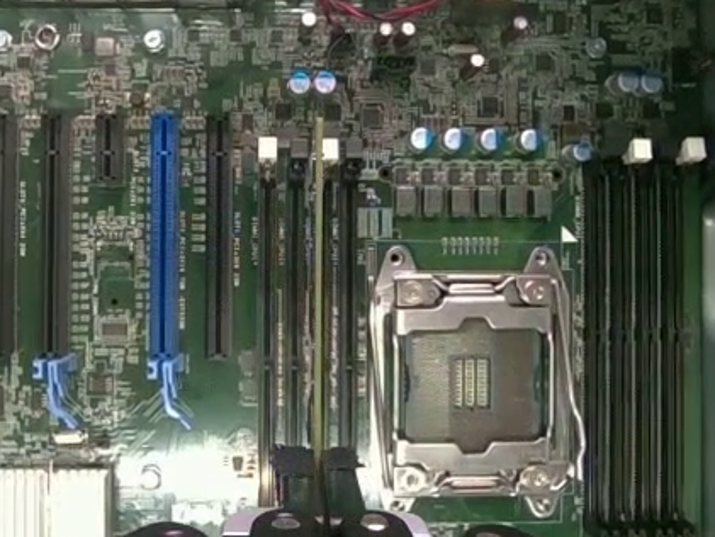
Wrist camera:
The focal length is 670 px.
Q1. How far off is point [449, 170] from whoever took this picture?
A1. 26.0 cm

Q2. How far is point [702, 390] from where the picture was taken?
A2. 27.9 cm

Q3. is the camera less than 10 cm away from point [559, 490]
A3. No

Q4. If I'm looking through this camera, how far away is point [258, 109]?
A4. 25.0 cm

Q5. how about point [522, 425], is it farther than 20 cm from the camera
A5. Yes

